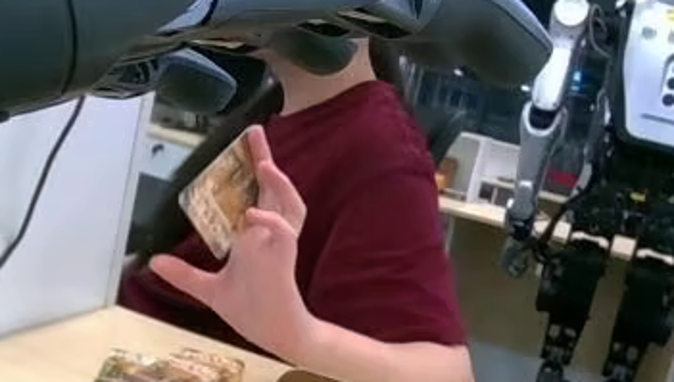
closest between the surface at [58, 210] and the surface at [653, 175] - the surface at [58, 210]
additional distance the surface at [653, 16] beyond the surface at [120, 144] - 127 cm
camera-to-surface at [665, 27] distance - 199 cm
